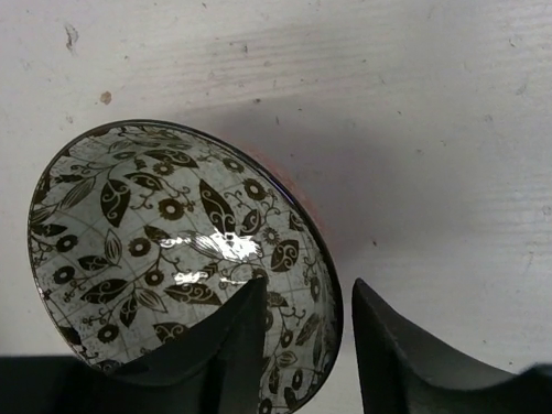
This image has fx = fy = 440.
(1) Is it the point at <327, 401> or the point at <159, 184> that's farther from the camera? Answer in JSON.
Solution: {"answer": "point at <327, 401>"}
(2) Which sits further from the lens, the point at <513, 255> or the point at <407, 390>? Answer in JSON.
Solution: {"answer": "point at <513, 255>"}
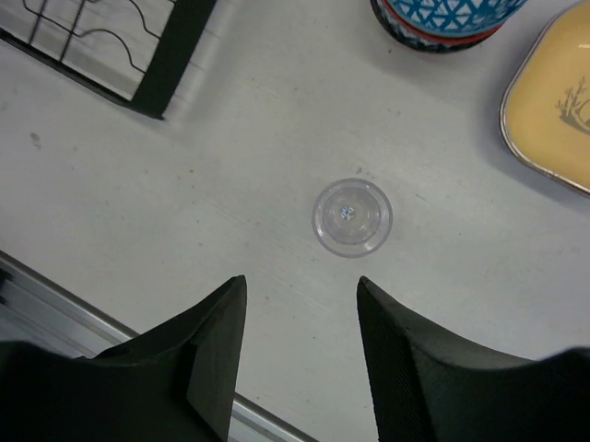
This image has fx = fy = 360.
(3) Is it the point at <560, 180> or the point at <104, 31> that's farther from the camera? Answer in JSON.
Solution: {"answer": "point at <104, 31>"}
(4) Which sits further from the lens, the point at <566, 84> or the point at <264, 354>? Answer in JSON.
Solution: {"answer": "point at <264, 354>"}
